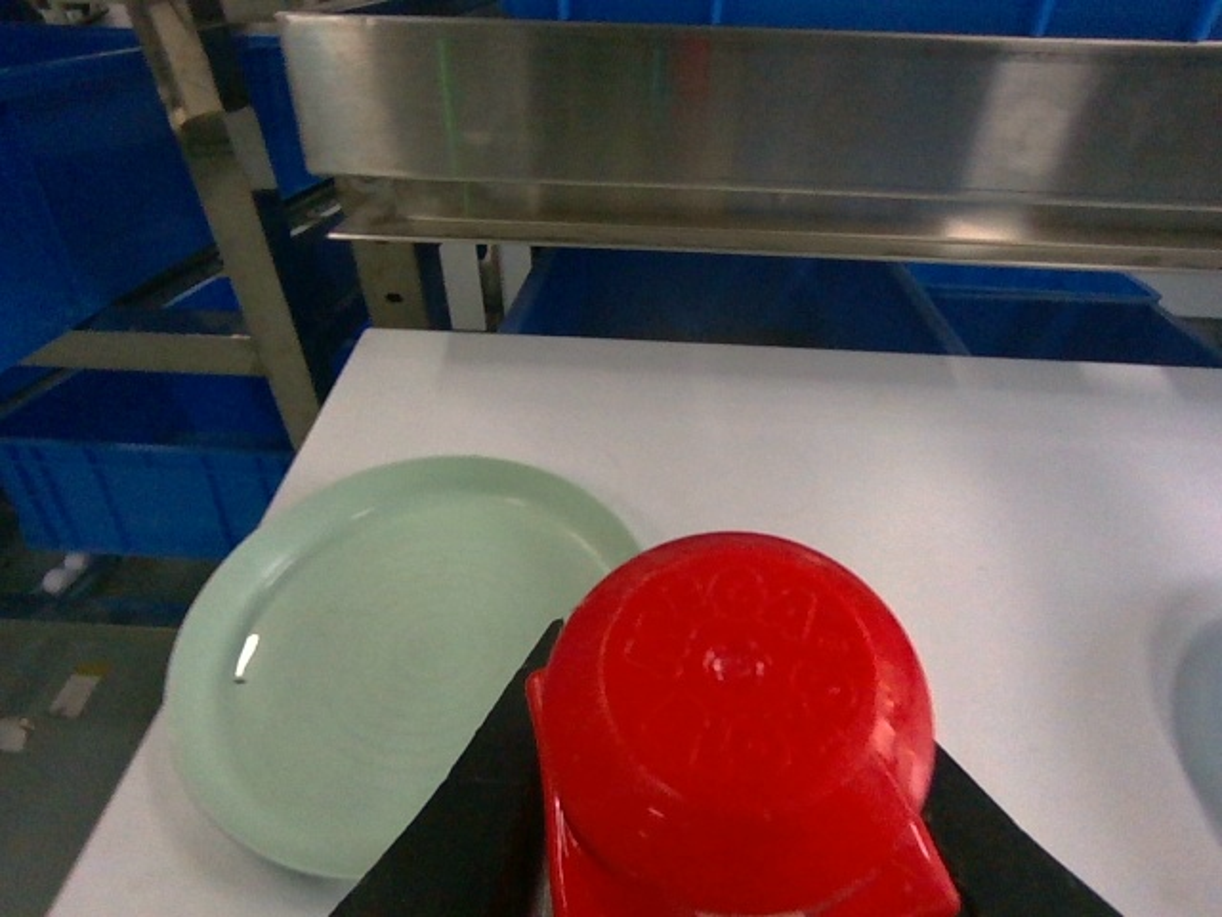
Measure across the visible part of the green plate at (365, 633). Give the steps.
True size ~ 17.6 cm
Edge pixels: (210, 819), (510, 460)
Size in pixels = sqrt((510 - 210)**2 + (819 - 460)**2) = 468 px
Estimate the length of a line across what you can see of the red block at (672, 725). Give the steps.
True size ~ 3.2 cm
Edge pixels: (533, 725), (932, 725)
Size in pixels = 932 - 533 = 399 px
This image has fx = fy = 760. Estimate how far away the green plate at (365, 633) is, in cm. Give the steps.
Depth = focal length * true size / size in pixels = 760 * 17.6 / 468 = 28.6 cm
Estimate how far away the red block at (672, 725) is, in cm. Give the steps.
Depth = focal length * true size / size in pixels = 760 * 3.2 / 399 = 6.1 cm
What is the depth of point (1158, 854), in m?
0.249
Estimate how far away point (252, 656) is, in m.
0.293
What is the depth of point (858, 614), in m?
0.062
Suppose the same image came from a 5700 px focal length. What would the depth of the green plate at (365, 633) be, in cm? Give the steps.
Depth = focal length * true size / size in pixels = 5700 * 17.6 / 468 = 214.4 cm
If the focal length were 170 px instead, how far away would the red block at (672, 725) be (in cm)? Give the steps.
Depth = focal length * true size / size in pixels = 170 * 3.2 / 399 = 1.4 cm
